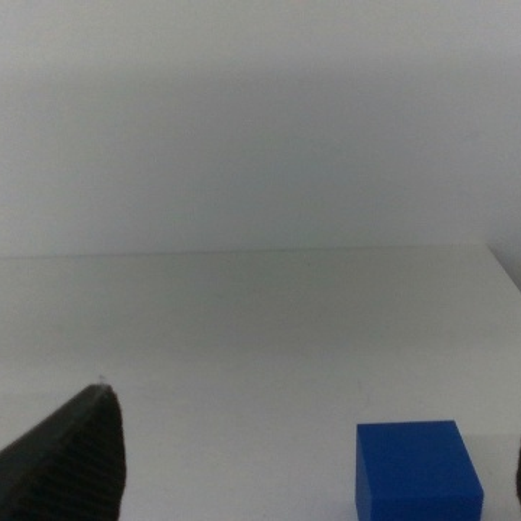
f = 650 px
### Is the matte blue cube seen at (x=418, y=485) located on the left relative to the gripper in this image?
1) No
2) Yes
1) No

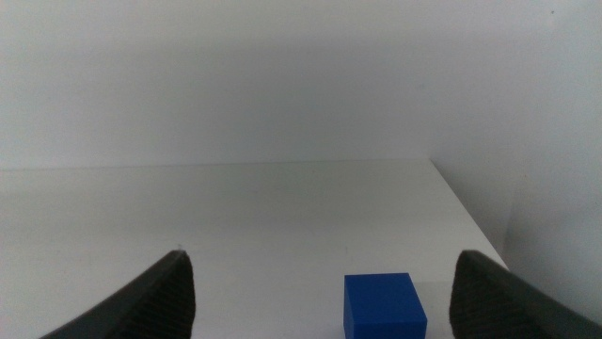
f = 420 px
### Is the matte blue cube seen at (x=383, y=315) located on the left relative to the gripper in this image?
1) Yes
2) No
2) No

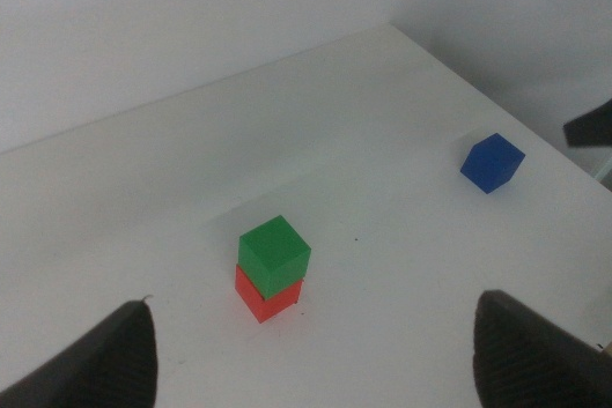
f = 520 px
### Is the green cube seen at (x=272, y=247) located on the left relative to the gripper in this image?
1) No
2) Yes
2) Yes

